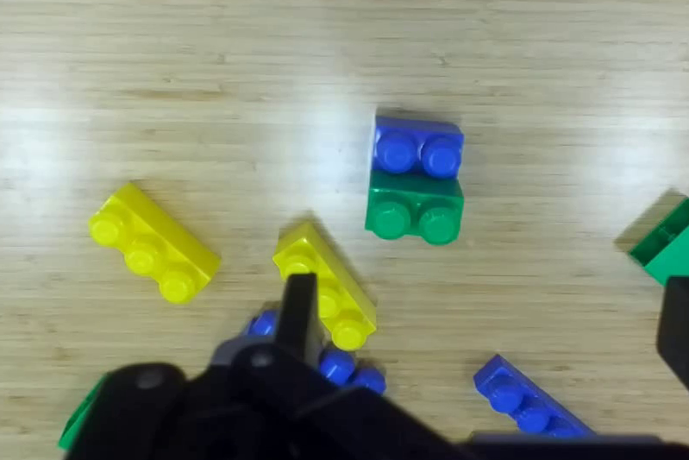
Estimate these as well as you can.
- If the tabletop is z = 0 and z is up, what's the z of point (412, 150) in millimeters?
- 58 millimetres.
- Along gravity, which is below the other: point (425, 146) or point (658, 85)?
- Point (658, 85).
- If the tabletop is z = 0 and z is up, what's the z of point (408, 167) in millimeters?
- 57 millimetres.
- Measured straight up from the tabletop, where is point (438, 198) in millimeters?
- 84 millimetres.
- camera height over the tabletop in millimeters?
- 476 millimetres.
